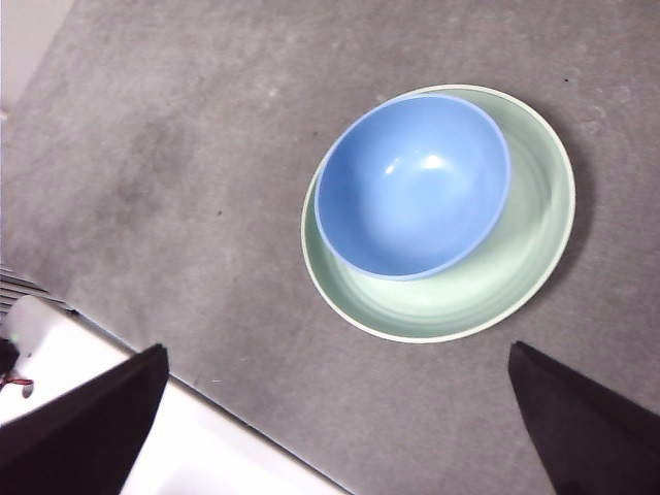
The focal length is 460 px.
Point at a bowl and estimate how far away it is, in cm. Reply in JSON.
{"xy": [413, 185], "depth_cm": 37.2}
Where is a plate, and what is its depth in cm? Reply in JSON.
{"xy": [516, 268], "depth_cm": 31.5}
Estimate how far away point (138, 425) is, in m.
0.11
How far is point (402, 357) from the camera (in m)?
0.34
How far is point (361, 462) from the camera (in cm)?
32.5
